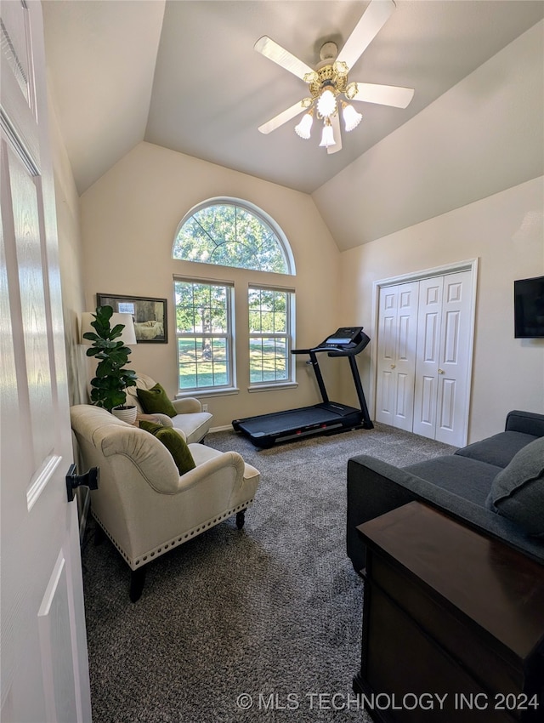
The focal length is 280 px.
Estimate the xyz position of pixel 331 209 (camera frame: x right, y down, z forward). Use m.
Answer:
(0.94, -2.38, 4.34)

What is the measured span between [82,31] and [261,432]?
3.39 metres

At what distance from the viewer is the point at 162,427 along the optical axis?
158cm

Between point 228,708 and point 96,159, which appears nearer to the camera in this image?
point 228,708

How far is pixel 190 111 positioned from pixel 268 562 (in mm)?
3961

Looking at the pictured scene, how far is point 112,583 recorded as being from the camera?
4.91 ft

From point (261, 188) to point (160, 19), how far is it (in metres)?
2.26

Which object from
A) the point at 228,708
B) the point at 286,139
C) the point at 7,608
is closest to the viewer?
the point at 7,608

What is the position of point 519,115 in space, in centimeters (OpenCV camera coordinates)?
(215, -214, 240)

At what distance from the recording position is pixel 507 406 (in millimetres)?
2959

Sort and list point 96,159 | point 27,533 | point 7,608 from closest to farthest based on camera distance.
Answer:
point 7,608, point 27,533, point 96,159

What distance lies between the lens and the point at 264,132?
2.44m

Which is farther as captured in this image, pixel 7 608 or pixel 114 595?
pixel 114 595

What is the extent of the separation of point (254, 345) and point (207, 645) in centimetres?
340

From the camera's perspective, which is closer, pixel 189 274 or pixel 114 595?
pixel 114 595

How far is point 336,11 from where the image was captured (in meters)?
1.93

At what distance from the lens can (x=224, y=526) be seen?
1944 millimetres

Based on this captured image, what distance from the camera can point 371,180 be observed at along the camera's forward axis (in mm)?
3623

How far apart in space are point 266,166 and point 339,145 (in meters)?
1.44

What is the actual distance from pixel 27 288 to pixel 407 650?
4.50ft

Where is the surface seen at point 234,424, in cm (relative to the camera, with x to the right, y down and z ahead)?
(-52, 86, 376)

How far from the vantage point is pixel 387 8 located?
4.90ft

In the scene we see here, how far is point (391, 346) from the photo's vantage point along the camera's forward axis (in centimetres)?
414
